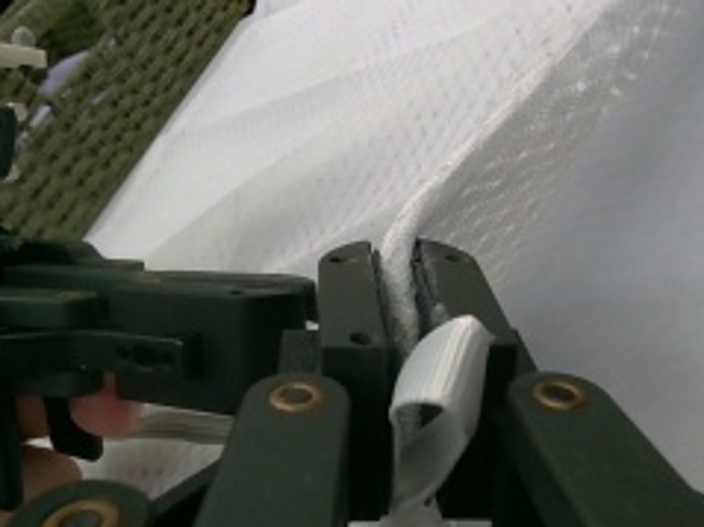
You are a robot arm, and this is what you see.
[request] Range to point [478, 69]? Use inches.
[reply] approx. 10.3 in
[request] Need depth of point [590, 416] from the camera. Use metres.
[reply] approx. 0.067 m
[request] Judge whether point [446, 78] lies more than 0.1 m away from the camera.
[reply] yes
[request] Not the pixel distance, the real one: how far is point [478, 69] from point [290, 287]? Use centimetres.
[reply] approx. 18.4 cm
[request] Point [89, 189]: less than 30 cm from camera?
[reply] no
